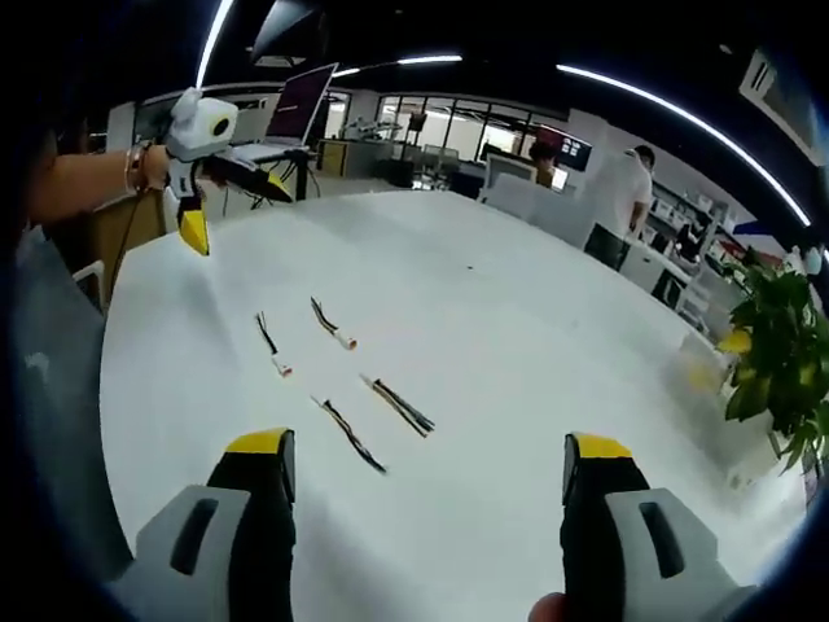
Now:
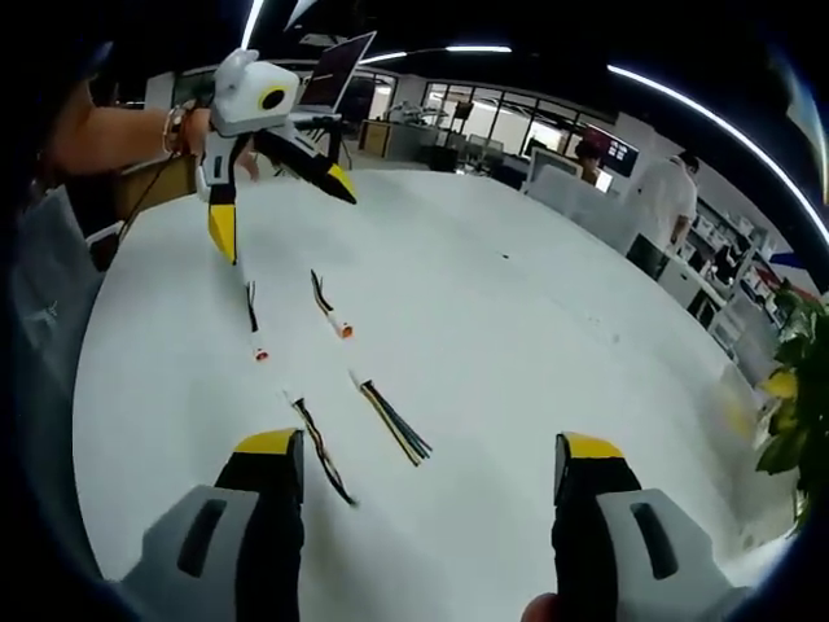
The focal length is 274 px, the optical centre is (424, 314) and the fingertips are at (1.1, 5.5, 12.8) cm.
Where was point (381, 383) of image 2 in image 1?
[387, 380]
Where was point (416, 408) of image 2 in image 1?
[422, 396]
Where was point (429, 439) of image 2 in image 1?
[432, 418]
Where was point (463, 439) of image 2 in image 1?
[462, 419]
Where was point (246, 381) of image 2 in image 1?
[277, 392]
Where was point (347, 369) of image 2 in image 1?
[359, 374]
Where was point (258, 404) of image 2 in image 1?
[292, 408]
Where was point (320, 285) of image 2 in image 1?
[321, 309]
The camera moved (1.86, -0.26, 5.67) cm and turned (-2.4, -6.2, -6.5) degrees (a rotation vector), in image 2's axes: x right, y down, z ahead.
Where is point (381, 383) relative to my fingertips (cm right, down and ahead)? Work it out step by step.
In image 1: (387, 380)
Lens distortion: small
Corrected for the turn = (387, 380) rotated by (2.4, 6.2, 6.5) degrees = (411, 365)
Shift in x = 411 − 381 = 30 px
Pixels from centre = 411 − 424 = -13 px
Depth = (focal length × move right − pixels from centre × move ahead) ÷ shift = (274 × 1.86 − (-13) × 5.67) ÷ 30 = (509.64 − (-73.71)) ÷ 30 = 583.35 ÷ 30 = 19.4 cm
Right of the camera ≈ -3.1 cm
Down from the camera ≈ 5.1 cm
From the fingertips = (right, down, depth) − fingertips = (-3.1, 5.1, 19.4) − (1.1, 5.5, 12.8) = (-4.2, -0.4, 6.6) cm
Is that point where the fingertips would close? no
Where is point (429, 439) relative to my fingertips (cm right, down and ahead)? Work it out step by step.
In image 1: (432, 418)
Lens distortion: too large to triangulate
Depth ≈ 16.9 cm
Right of the camera ≈ 0.3 cm
Down from the camera ≈ 8.3 cm
From the fingertips = (right, down, depth) − fingertips = (0.3, 8.3, 16.9) − (1.1, 5.5, 12.8) = (-0.8, 2.8, 4.1) cm
Is that point where the fingertips would close? no
